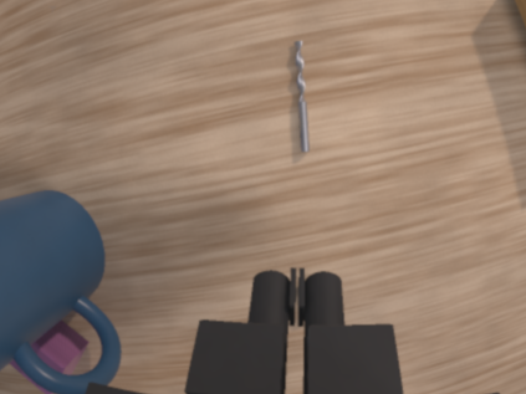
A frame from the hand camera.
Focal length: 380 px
> Is the gripper to the left of the block at 57,351 in the image?
(a) Yes (b) No
b
> How much space is there between your fingertips and the drill bit?
(a) 6.1 inches (b) 1.9 inches (c) 3.4 inches (d) 10.8 inches
c
> Forward gap along the tool axis between gripper tips and the surface at 52,154?
(a) 0.9 inches (b) 2.8 inches (c) 4.8 inches (d) 1.6 inches
b
> Robot self-check: advance 3 inches in gripper direction; still short of the surface at 265,88?
(a) Yes (b) No
a
> Do you know how far the fingertips are from the mug?
(a) 4.1 inches (b) 5.9 inches (c) 12.4 inches (d) 8.6 inches
a
> 2 inches forward along the gripper axis — would that still leave it short of the surface at 128,68?
(a) No (b) Yes
b
> What's the distance from my viewpoint to the block at 57,351?
(a) 6.4 inches (b) 12.6 inches
a
